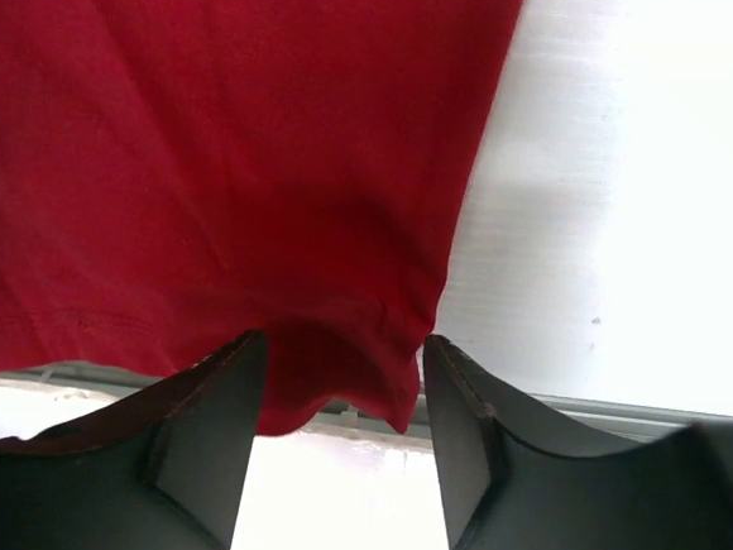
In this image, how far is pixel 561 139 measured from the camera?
0.386 feet

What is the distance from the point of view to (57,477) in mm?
50

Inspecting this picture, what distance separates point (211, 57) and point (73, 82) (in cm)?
3.8

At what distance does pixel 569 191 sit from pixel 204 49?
0.09 metres

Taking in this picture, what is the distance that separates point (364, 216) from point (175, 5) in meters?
0.07

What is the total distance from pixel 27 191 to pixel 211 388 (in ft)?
0.30

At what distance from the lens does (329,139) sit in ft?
0.40

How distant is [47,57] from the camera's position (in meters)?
0.12

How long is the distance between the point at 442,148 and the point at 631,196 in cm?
5.0

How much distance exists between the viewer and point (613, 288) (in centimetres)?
14.6

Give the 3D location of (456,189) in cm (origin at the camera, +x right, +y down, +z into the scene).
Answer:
(2.3, -2.2, 12.7)

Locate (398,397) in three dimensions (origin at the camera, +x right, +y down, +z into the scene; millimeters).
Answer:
(11, 43, 173)

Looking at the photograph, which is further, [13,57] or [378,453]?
[378,453]

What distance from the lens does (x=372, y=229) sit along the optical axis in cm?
14.0

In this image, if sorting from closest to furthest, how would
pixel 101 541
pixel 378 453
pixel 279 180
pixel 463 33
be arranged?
1. pixel 101 541
2. pixel 463 33
3. pixel 279 180
4. pixel 378 453

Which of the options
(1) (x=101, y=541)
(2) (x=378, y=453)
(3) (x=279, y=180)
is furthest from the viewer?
(2) (x=378, y=453)

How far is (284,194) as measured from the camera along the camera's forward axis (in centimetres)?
13.5

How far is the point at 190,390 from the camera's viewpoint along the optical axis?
9.6 centimetres

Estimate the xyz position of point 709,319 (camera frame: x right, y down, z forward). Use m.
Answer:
(0.104, 0.013, 0.148)

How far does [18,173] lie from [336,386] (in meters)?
0.12

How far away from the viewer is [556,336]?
0.532 feet

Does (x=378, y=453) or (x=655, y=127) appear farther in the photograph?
(x=378, y=453)

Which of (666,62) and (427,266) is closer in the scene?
(666,62)
